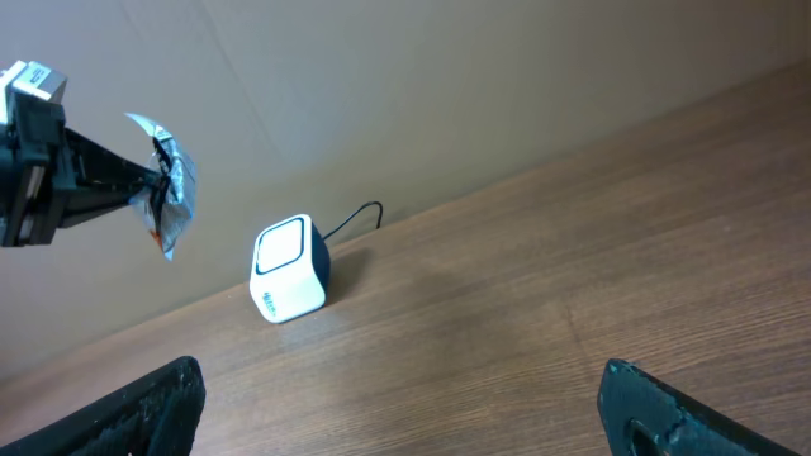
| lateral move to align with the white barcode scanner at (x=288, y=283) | 5 inches to the left |
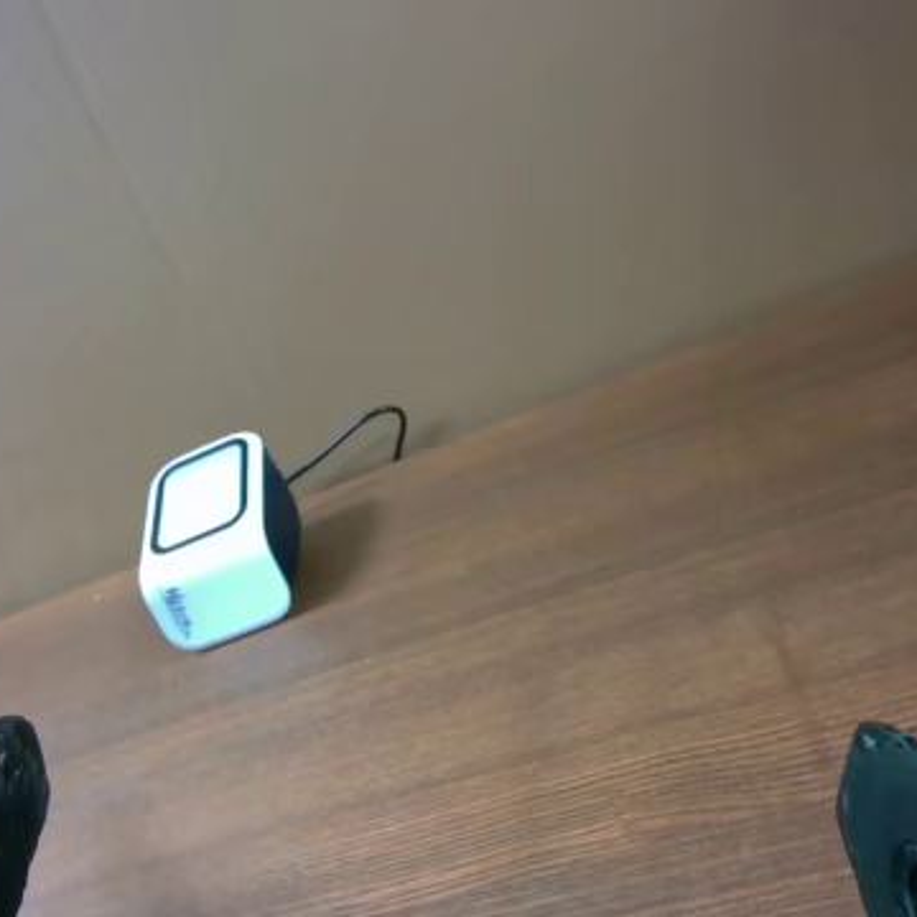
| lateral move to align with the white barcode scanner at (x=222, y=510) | 6 inches to the left |
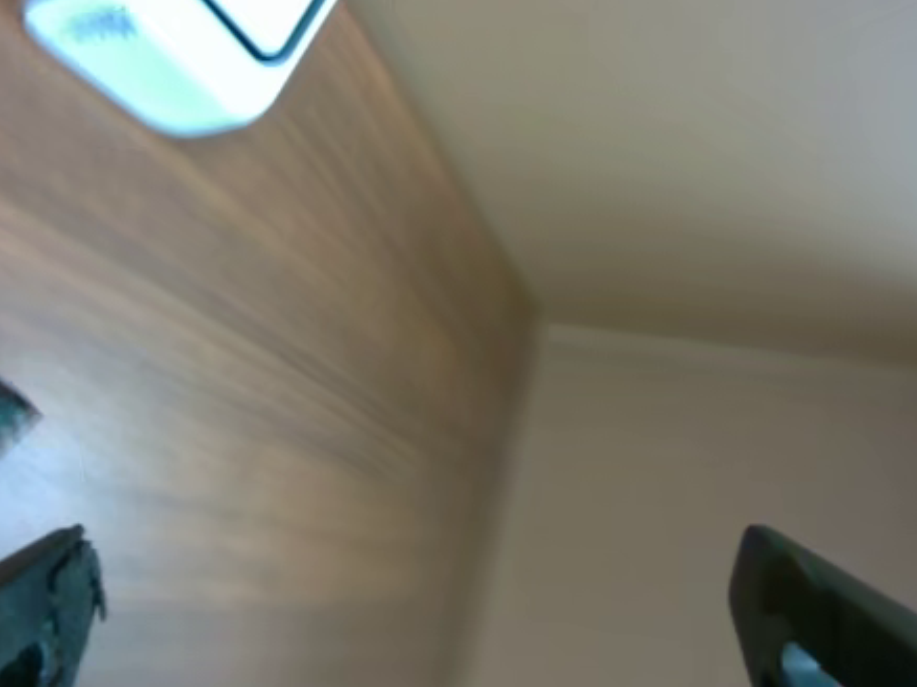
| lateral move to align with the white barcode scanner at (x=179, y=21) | 4 inches to the left |
